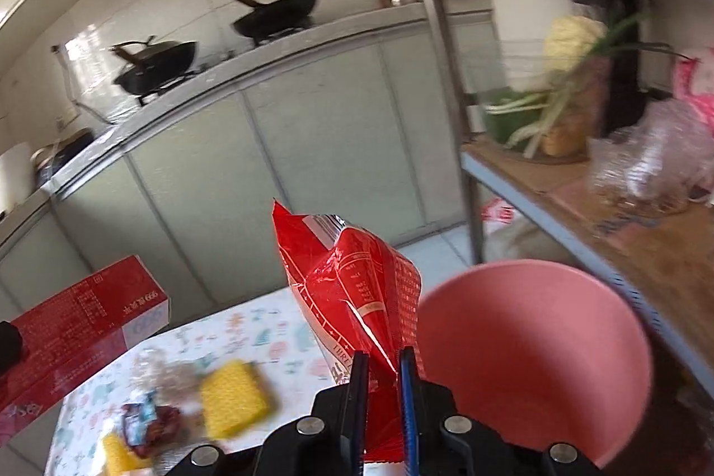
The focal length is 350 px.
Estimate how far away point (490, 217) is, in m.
0.890
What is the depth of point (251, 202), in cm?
96.8
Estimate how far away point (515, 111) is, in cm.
39.2
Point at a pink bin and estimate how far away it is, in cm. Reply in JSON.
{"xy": [537, 349], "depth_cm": 37.6}
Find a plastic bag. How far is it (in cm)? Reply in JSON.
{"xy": [357, 291], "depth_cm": 13.2}
